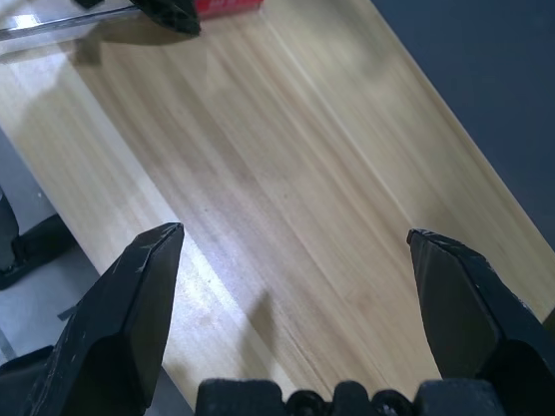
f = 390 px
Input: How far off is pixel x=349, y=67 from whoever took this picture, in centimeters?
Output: It's 30.8 centimeters away.
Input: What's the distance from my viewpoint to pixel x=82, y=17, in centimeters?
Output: Looks like 25.6 centimeters.
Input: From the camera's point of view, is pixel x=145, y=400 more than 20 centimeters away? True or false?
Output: False
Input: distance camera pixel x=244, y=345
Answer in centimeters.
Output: It's about 22.5 centimeters away.
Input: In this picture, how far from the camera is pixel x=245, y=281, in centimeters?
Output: About 23.6 centimeters.
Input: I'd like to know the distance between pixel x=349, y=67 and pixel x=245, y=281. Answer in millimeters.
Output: ~184 millimeters
